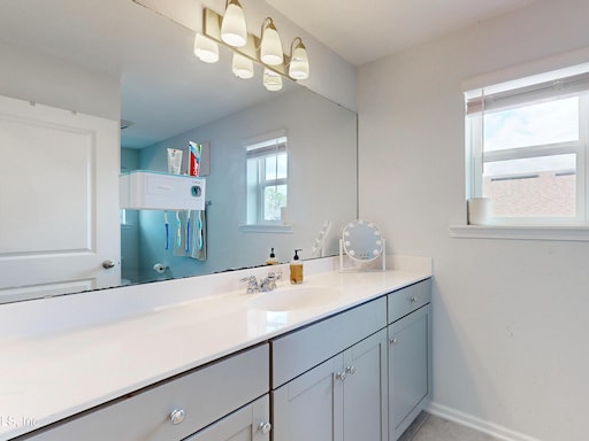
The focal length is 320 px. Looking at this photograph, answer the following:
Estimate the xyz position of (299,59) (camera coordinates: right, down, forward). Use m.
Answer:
(0.03, -0.87, 1.72)

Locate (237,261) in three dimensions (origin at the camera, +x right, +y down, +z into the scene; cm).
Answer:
(-27, 20, 152)

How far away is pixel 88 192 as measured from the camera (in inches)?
41.2

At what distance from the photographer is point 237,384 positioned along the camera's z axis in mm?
849

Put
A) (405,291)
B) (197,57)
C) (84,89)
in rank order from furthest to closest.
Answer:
(405,291) → (197,57) → (84,89)

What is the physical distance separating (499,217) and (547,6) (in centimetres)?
106

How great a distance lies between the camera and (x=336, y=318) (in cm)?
120

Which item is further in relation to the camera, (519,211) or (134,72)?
(519,211)

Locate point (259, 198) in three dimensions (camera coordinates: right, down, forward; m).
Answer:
(-0.18, -0.12, 1.67)

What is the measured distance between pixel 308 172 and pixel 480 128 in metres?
1.01

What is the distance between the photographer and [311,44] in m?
1.89

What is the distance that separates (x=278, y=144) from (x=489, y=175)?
3.97 ft

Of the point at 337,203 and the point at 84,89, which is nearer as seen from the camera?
the point at 84,89

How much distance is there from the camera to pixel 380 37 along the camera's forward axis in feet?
6.21

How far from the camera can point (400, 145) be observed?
2.04 meters

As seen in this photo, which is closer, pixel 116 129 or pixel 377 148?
pixel 116 129

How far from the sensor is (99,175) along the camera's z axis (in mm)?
1072

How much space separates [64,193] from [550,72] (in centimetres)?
214

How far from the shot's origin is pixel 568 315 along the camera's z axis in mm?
1530

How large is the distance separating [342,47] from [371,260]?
1.36 meters

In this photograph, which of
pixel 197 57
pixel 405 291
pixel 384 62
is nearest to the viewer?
pixel 197 57

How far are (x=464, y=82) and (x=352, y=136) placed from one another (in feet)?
2.38

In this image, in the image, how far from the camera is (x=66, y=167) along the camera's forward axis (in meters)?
1.00
